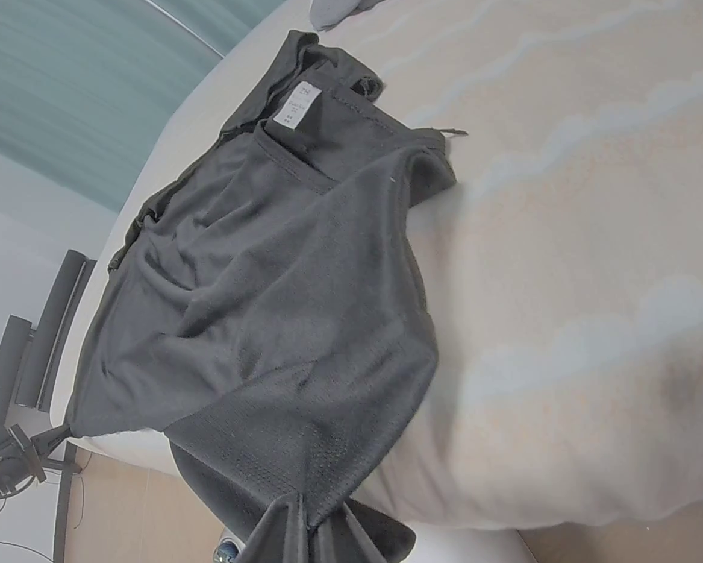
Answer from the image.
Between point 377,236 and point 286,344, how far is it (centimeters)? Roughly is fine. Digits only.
6
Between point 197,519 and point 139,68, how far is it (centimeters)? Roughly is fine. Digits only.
213
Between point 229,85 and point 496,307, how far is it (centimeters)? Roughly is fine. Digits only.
73
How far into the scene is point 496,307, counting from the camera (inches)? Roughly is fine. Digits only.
4
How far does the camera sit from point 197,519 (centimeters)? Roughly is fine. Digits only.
68
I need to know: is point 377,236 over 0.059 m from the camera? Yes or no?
yes
